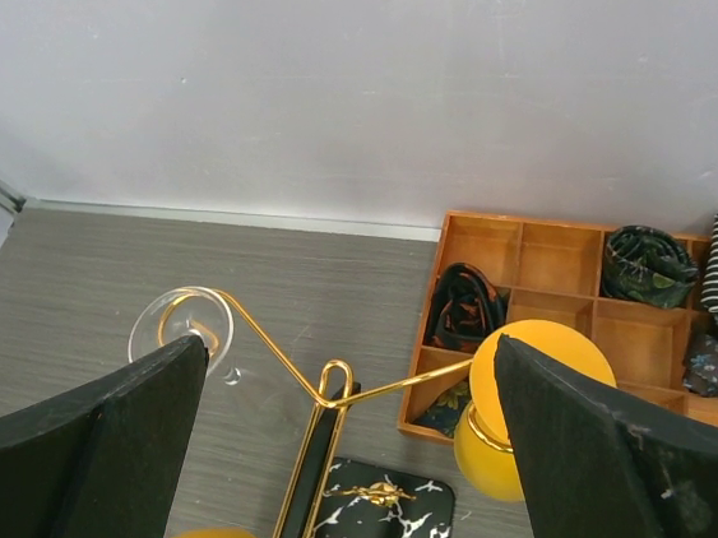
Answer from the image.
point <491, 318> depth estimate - 50 centimeters
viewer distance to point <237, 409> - 58 centimeters
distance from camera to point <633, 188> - 51 centimeters
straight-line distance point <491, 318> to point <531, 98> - 21 centimeters
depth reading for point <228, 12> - 43 centimeters
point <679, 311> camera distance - 49 centimeters
